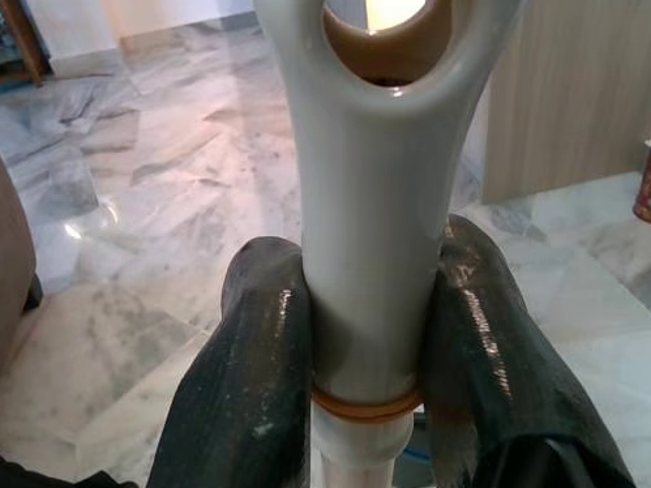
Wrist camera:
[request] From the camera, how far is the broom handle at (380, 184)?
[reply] 6.5 cm
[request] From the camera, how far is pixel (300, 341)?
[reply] 6.9 cm
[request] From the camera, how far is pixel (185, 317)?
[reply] 115.1 cm
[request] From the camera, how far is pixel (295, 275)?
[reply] 7.9 cm
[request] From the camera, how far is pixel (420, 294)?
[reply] 7.7 cm
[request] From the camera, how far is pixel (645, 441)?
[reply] 83.3 cm
